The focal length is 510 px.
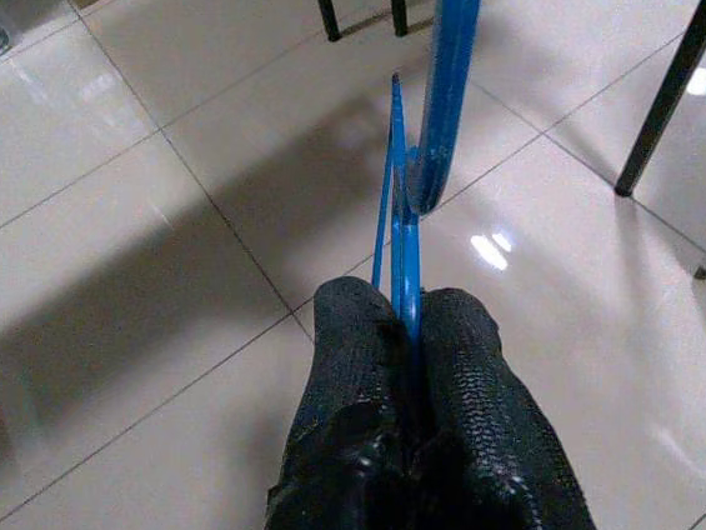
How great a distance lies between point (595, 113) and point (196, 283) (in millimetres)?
807

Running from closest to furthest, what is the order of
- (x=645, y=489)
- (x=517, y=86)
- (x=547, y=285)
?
1. (x=645, y=489)
2. (x=547, y=285)
3. (x=517, y=86)

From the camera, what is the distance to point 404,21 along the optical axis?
1.114 m

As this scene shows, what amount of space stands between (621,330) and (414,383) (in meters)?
0.786

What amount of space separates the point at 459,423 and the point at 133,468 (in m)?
0.855

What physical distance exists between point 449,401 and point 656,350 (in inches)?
31.42

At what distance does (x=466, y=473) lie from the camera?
0.058m

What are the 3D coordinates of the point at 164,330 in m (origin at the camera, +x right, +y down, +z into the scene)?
(-0.324, 0.113, 0.872)

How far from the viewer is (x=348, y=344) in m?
0.073

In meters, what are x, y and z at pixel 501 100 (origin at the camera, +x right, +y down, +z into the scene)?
(0.296, -0.327, 0.996)

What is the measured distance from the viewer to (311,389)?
0.228 ft

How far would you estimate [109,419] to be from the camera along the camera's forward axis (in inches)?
32.41

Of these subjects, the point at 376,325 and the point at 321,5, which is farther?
the point at 321,5

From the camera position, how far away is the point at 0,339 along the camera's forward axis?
0.914m

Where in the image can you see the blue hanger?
(437, 101)

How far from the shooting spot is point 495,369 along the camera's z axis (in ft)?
0.225

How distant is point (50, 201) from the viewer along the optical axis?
3.439 feet

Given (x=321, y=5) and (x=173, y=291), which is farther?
(x=321, y=5)
